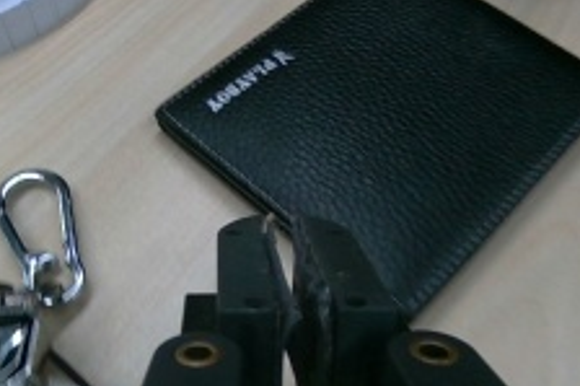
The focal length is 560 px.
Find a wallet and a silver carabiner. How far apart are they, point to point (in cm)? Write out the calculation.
Wallet: pixel (389, 115), depth: about 16.7 cm
Silver carabiner: pixel (55, 291), depth: about 14.7 cm
Gap across the image: about 10.6 cm
Depth gap = 16.7 - 14.7 = 2.0 cm
Straight-line distance = sqrt(gap across the image^2 + depth gap^2) = sqrt(10.6^2 + 2.0^2) = 10.8 cm
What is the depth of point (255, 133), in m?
0.165
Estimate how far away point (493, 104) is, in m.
0.172
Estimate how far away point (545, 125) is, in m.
0.169
